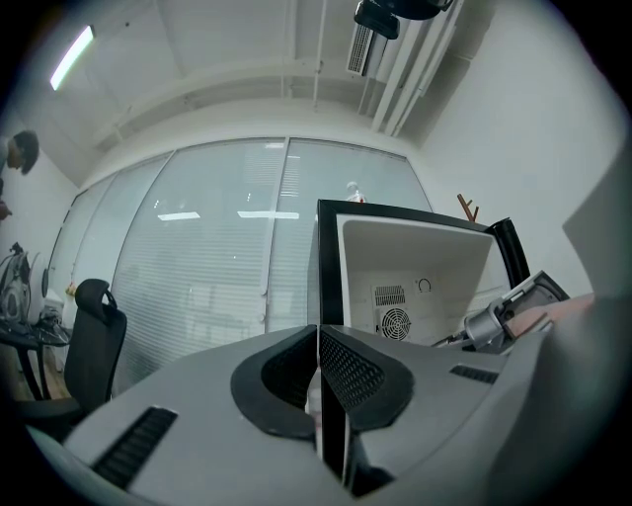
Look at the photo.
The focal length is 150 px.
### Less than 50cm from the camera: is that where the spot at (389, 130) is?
no

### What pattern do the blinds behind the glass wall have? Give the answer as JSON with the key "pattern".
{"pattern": "horizontal stripes"}

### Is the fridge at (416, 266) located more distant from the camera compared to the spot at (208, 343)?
no

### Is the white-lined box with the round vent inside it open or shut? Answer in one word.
Open

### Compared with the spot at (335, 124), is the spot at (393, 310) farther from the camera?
no

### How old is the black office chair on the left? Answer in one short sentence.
I can't tell the chair's age from the photo.

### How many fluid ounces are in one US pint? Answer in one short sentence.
There are 16 US fluid ounces in one US pint.

